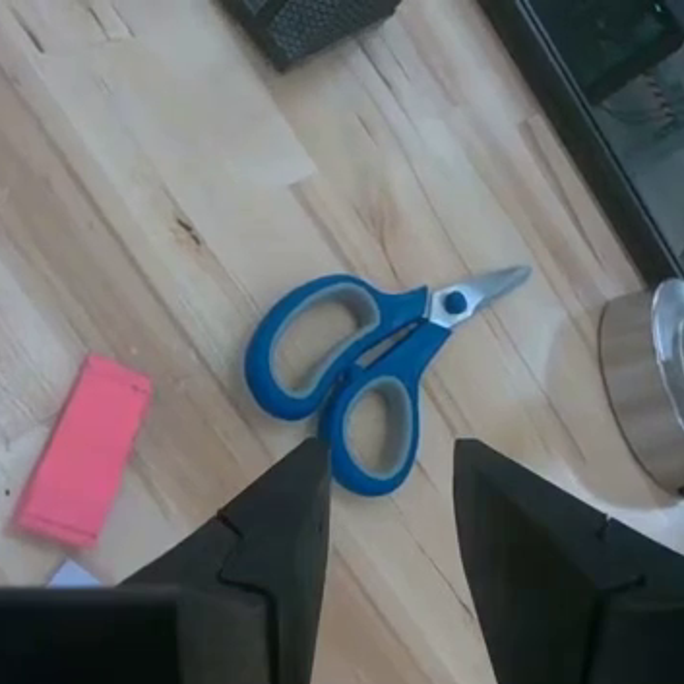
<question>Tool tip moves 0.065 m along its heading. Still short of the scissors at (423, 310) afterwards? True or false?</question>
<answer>True</answer>
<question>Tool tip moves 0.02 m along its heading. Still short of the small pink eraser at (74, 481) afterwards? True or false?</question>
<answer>True</answer>
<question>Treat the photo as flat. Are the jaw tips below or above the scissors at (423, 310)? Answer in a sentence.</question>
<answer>In the photo, the jaw tips are below the scissors at (423, 310).</answer>
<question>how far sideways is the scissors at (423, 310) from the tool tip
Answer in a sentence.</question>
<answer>The arm's lateral step to align the jaws with the scissors at (423, 310) is 26 mm right.</answer>
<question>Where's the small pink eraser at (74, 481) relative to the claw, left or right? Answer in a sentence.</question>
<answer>For alignment with the small pink eraser at (74, 481), the direction of travel is left.</answer>
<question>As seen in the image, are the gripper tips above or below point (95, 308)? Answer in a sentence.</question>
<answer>In the image, the gripper tips are below point (95, 308).</answer>
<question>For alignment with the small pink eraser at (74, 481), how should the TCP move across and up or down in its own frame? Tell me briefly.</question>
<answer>It's 75 mm left and 29 mm down.</answer>
